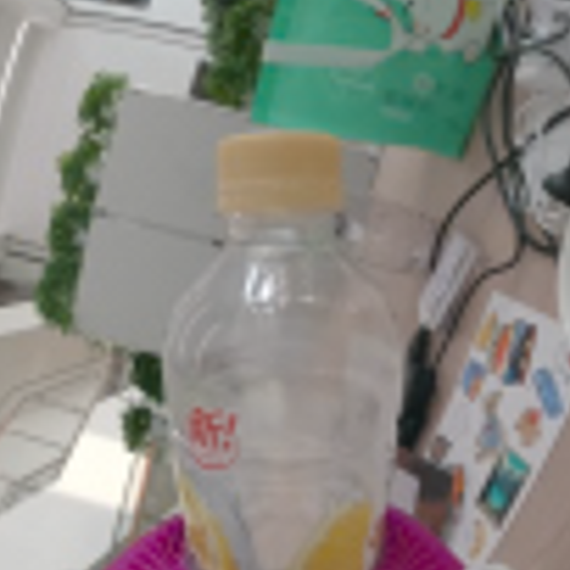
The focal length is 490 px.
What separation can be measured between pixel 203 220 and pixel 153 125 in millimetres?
660

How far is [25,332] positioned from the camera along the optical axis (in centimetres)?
643.8

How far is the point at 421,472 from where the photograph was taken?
0.385 m

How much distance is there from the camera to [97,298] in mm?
2926

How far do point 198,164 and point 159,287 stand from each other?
786 millimetres

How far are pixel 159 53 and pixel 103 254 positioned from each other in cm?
589.1

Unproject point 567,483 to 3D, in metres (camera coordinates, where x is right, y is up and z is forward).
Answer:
(0.179, -0.123, 0.253)

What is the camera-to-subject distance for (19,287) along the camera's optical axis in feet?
27.042

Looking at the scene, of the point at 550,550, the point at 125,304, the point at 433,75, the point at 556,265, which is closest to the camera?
the point at 550,550

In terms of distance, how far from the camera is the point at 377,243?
0.527 m

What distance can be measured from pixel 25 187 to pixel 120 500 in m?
6.176

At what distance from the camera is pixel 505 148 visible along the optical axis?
431mm

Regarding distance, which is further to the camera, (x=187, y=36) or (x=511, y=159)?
(x=187, y=36)

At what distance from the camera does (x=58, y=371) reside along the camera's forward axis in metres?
6.797

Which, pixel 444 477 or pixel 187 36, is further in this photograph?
pixel 187 36

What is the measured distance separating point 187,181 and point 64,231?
2.959ft

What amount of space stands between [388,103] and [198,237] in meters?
2.498

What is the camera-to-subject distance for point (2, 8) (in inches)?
242.96

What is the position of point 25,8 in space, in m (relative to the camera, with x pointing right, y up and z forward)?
(-4.403, 4.790, 6.447)

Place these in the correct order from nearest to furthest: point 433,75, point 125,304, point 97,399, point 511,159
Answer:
1. point 511,159
2. point 433,75
3. point 125,304
4. point 97,399

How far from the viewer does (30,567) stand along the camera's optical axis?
9.627ft

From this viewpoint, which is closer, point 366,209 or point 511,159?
point 511,159

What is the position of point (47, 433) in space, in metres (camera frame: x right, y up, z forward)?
(-2.939, -1.794, 5.340)
